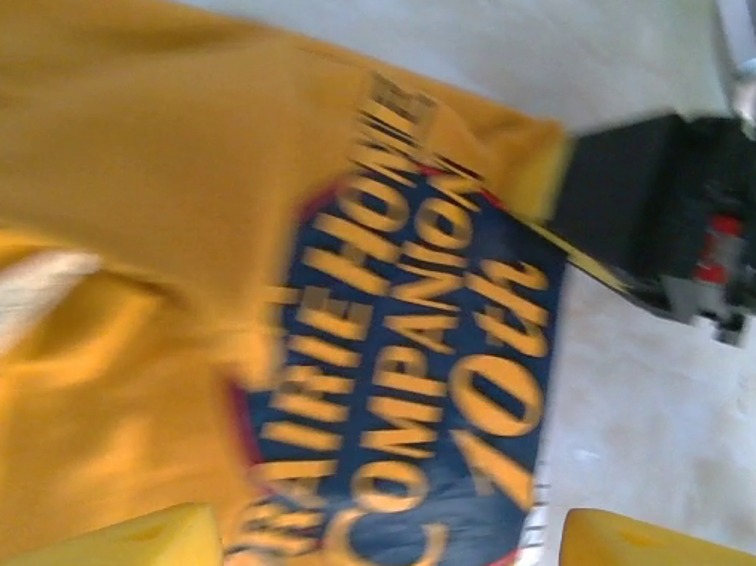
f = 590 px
Prompt: Is the t-shirt near (239, 236) within reach for the gripper fingertips if they can only go 20 centimetres in a straight line?
Response: Yes.

Prompt: Seen from the wrist camera, is moving the white label near (45, 277) toward the t-shirt near (239, 236) a move to the right or to the left?
Response: Right.

